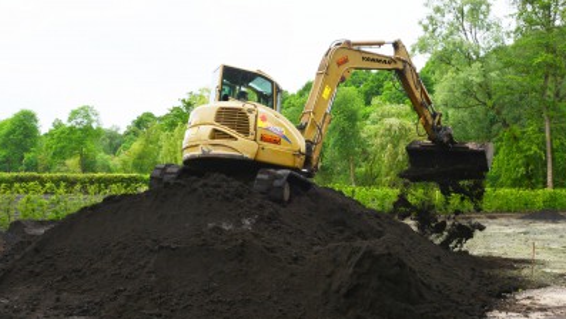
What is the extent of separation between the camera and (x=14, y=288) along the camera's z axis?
9634 millimetres

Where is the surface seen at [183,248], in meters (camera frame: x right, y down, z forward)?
(-1.37, 1.23, 9.23)

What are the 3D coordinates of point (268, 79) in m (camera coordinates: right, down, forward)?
(-0.28, -1.58, 13.18)

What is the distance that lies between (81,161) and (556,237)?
4917 centimetres

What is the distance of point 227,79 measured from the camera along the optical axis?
12704mm

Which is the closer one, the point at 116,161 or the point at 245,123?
the point at 245,123

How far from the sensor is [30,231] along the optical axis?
52.0 ft

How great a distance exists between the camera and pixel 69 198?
18406 mm

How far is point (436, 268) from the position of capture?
10773 mm

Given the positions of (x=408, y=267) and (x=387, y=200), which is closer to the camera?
(x=408, y=267)

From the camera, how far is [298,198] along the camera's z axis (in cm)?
1212

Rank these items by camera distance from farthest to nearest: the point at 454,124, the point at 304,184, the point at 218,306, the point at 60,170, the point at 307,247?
the point at 60,170, the point at 454,124, the point at 304,184, the point at 307,247, the point at 218,306

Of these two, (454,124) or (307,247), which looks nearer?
(307,247)

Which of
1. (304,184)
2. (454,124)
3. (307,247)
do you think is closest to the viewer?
(307,247)

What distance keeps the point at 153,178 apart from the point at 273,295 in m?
5.64

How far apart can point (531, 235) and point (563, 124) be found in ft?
70.1

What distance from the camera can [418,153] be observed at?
47.5 ft

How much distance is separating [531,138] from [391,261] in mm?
33435

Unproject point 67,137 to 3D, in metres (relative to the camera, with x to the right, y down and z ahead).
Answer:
(-18.93, -1.93, 59.49)

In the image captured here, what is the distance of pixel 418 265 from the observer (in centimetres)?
1016

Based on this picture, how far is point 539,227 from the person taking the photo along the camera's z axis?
25.2 metres

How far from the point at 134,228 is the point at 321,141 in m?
4.56

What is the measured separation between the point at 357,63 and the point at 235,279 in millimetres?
6797
